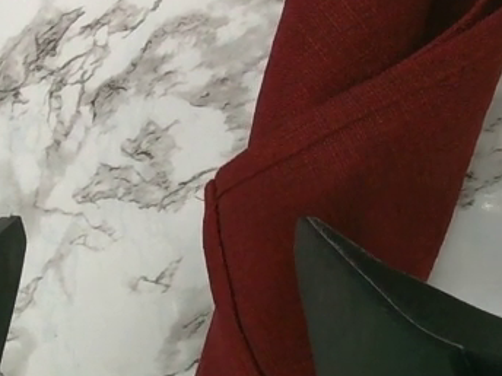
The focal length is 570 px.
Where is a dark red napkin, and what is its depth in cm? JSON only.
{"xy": [403, 13], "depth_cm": 17.3}
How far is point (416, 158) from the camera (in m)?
0.172
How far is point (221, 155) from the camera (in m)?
0.255
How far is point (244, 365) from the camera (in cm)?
19.5
